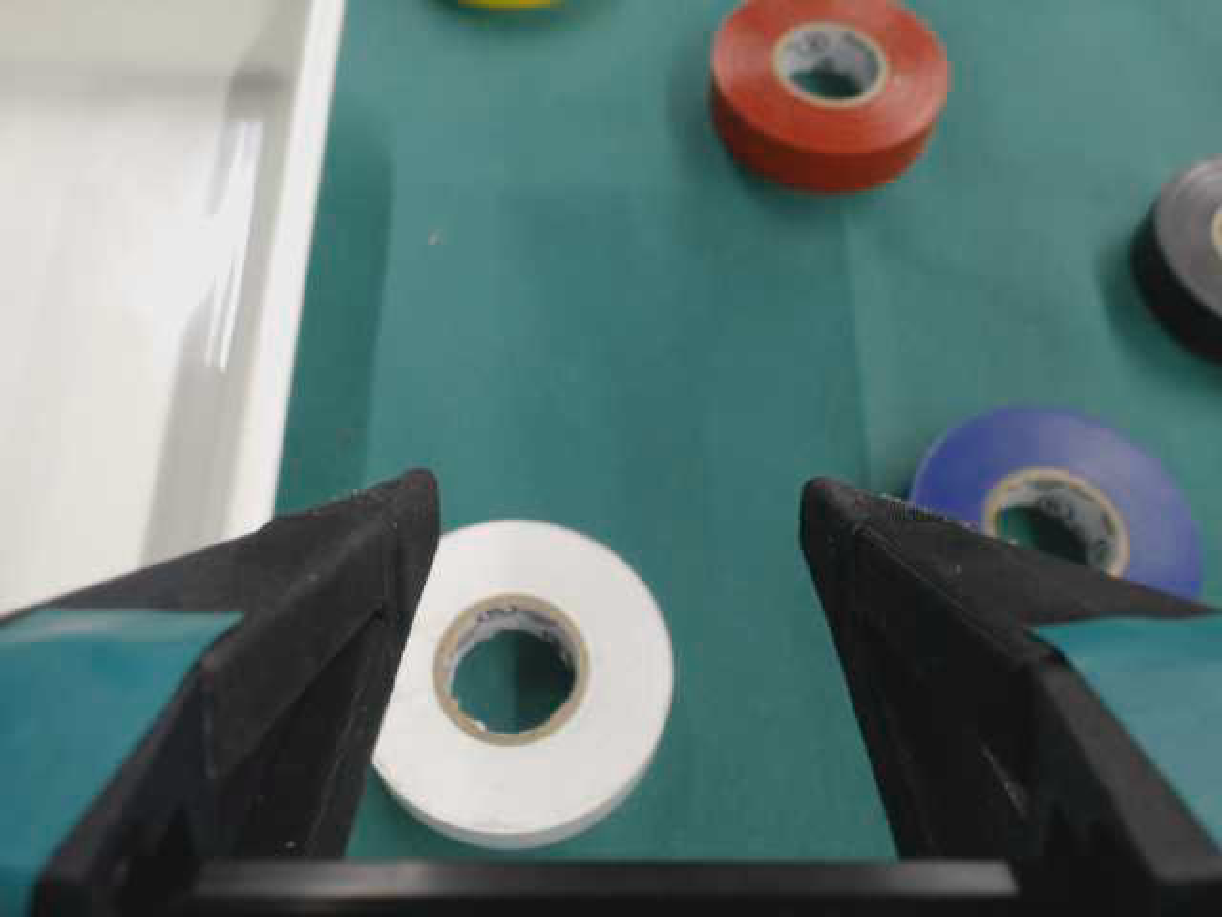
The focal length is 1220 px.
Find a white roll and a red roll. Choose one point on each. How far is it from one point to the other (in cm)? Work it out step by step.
White roll: at (506, 791), depth ≈ 26.7 cm
Red roll: at (829, 86), depth ≈ 39.5 cm
Gap in the image plane ≈ 21.6 cm
Depth gap = 39.5 - 26.7 = 12.8 cm
Straight-line distance = sqrt(gap in the image plane^2 + depth gap^2) = sqrt(21.6^2 + 12.8^2) = 25.1 cm
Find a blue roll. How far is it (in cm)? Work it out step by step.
Pixel: (1058, 463)
Opposite edges: (936, 442), (1198, 528)
Span in pixels = sqrt((1198 - 936)^2 + (528 - 442)^2) = 276 px
True span ≈ 6.9 cm
Distance = focal length * true span / span in pixels = 1220 * 6.9 / 276 = 30.5 cm
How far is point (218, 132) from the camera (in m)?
0.383
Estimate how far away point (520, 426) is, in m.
0.337
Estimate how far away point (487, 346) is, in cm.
35.0
